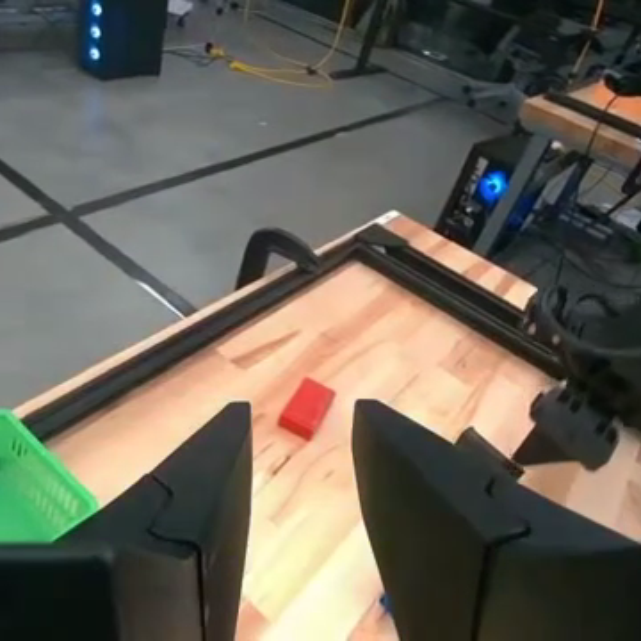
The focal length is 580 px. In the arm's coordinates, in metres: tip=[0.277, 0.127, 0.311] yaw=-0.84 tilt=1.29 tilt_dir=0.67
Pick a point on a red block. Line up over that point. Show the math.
Red block: at (310, 401)
Going straight down, the gripper lands: below the picture
Offset right in the picture ≈ 0.104 m
Offset up in the picture ≈ 0.327 m
Picture right, in the arm's axes = (cos(yaw), sin(yaw)) = (cos(-0.84), sin(-0.84)) = (0.667, -0.745)
Picture up, in the arm's axes = (-sin(yaw), cos(yaw)) = (0.745, 0.667)
Move = offset right × picture right + offset up × picture up = 0.104 × (0.667, -0.745) + 0.327 × (0.745, 0.667) = (0.313, 0.141) m
Goal = tip + move = (0.277, 0.127) + (0.313, 0.141) = (0.590, 0.268) m
Distance to move = √(0.313² + 0.141²) = 0.343 m
Lined up before moving (within 0.02 m)? 0.343 ≥ 0.02, so no
